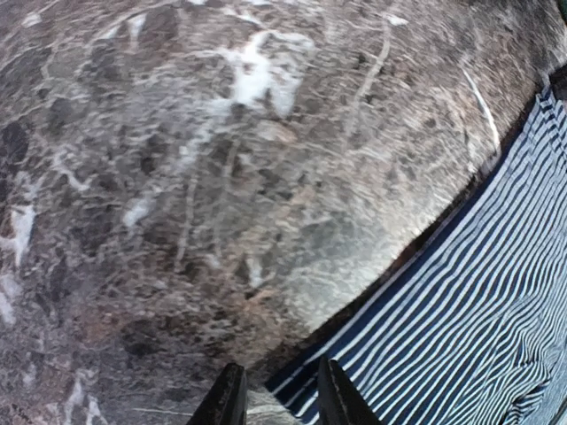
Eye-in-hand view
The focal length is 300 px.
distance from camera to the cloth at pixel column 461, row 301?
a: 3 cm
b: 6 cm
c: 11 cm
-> c
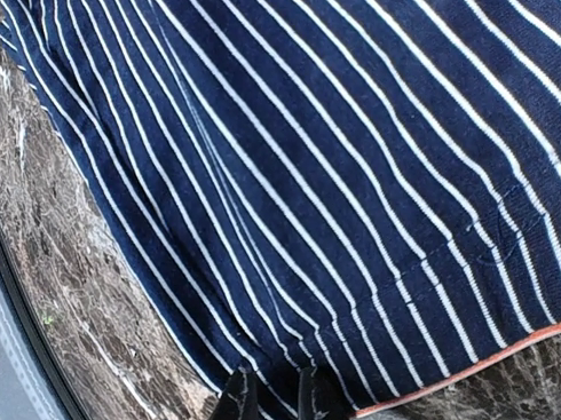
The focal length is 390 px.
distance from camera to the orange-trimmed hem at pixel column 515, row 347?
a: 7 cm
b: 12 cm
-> a
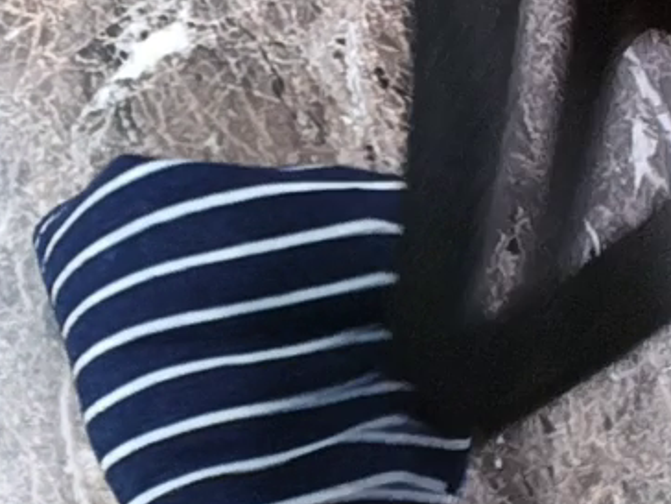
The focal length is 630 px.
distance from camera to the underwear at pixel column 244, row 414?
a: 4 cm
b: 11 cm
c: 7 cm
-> c
